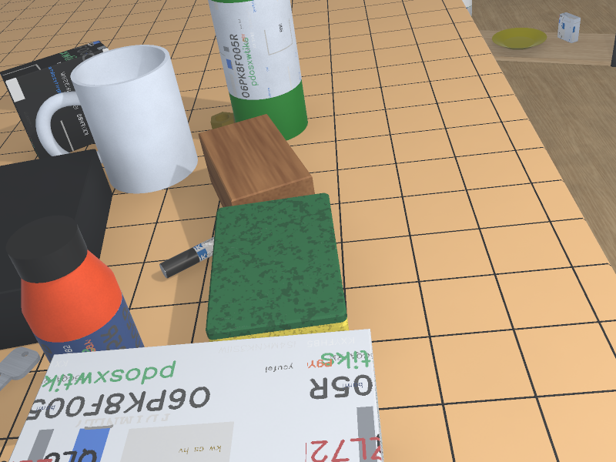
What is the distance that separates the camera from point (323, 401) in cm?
22.6

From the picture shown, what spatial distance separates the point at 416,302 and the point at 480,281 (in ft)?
0.128

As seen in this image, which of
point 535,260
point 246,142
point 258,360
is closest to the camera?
point 258,360

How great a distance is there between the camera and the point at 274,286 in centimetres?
32.8

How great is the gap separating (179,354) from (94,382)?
0.033 m

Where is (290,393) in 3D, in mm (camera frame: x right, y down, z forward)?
(-6, 58, 231)

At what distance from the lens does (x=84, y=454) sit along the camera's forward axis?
22.2 centimetres

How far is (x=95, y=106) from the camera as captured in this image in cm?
45.2

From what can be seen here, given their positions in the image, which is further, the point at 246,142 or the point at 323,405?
the point at 246,142

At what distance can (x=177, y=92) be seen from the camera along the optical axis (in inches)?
18.86

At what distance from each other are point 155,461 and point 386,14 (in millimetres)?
614

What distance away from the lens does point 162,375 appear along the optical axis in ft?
0.807

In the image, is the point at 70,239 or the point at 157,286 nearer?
the point at 70,239

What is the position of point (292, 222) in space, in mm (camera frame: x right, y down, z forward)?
(-9, -5, 369)

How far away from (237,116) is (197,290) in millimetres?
183

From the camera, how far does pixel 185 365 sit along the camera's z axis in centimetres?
24.8

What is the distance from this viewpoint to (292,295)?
321mm
